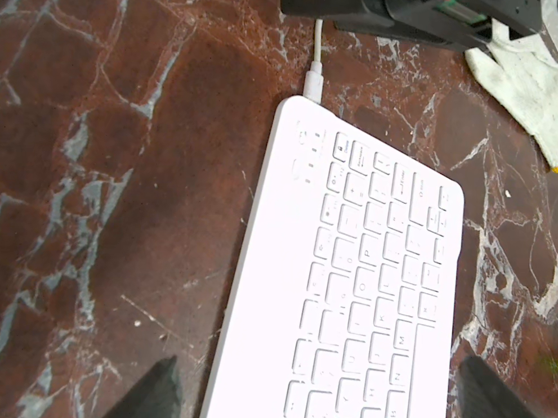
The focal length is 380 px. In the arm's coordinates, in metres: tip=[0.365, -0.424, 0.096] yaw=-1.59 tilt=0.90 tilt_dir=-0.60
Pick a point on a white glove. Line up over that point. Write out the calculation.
White glove: at (521, 76)
Where the gripper would land: (209, 331)
Gap right in the picture ≈ 0.260 m
Gap up in the picture ≈ 0.175 m
Picture right, in the arm's axes = (cos(yaw), sin(yaw)) = (cos(-1.59), sin(-1.59)) = (-0.019, -1.000)
Picture up, in the arm's axes = (-sin(yaw), cos(yaw)) = (1.000, -0.019)
Move = gap right * picture right + gap up * picture up = 0.260 * (-0.019, -1.000) + 0.175 * (1.000, -0.019) = (0.170, -0.263) m
New position = tip + move = (0.365, -0.424) + (0.170, -0.263) = (0.535, -0.687) m
Length of the move = sqrt(0.170^2 + (-0.263)^2) = 0.313 m
Lined up before the move (within 0.02 m)? 0.313 >= 0.02, so no
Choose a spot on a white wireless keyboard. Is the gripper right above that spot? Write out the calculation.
White wireless keyboard: at (322, 411)
Where the gripper would land: (209, 331)
Gap right in the picture ≈ 0.057 m
Gap up in the picture ≈ -0.038 m
Picture right, in the arm's axes = (cos(yaw), sin(yaw)) = (cos(-1.59), sin(-1.59)) = (-0.019, -1.000)
Picture up, in the arm's axes = (-sin(yaw), cos(yaw)) = (1.000, -0.019)
Move = gap right * picture right + gap up * picture up = 0.057 * (-0.019, -1.000) + (-0.038) * (1.000, -0.019) = (-0.039, -0.056) m
New position = tip + move = (0.365, -0.424) + (-0.039, -0.056) = (0.326, -0.480) m
Length of the move = sqrt((-0.039)^2 + (-0.056)^2) = 0.068 m
Lined up (within 0.02 m)? 0.068 >= 0.02, so no
